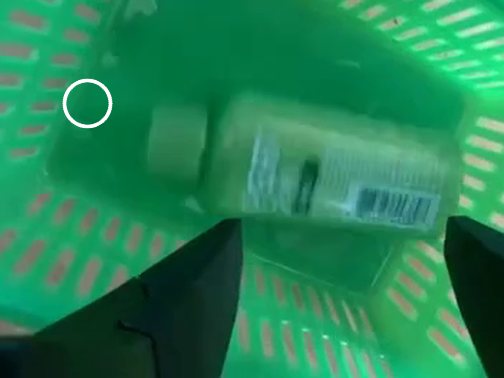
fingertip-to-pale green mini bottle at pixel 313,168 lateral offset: 9mm to the left
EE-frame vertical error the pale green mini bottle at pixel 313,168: 7mm up
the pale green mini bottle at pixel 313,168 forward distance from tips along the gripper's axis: 24mm
